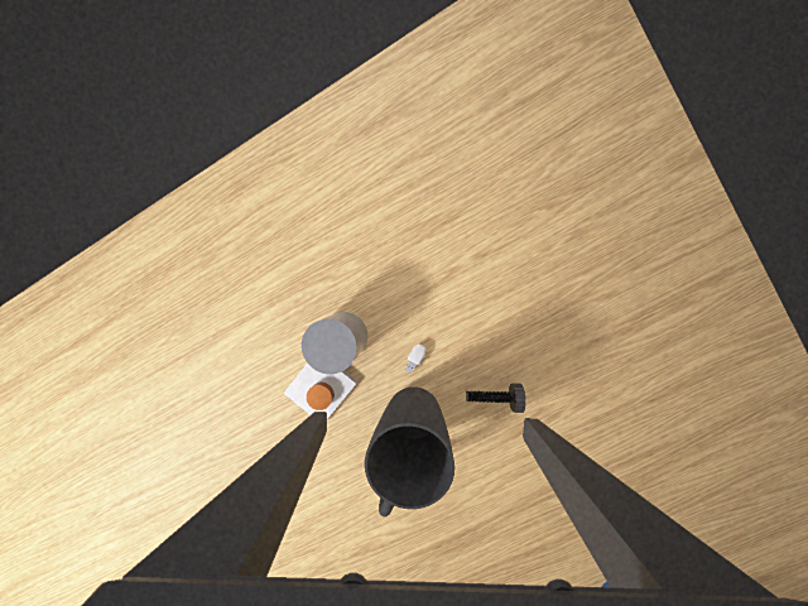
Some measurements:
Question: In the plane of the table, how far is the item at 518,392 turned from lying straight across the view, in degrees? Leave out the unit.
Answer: 0

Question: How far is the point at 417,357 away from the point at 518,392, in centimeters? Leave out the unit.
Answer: 10.5

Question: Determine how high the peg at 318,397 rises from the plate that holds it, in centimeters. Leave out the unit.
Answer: 1.0

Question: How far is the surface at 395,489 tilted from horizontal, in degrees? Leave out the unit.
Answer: 88

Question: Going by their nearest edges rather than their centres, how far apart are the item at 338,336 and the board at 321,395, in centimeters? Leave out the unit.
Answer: 0.5

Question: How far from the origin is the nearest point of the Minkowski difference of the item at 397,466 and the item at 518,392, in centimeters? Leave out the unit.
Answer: 2.7

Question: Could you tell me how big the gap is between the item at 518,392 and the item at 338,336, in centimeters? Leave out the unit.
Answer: 11.6

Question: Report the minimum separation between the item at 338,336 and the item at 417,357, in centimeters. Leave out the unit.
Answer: 4.8

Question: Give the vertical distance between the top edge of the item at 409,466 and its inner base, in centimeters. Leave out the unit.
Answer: 9.2

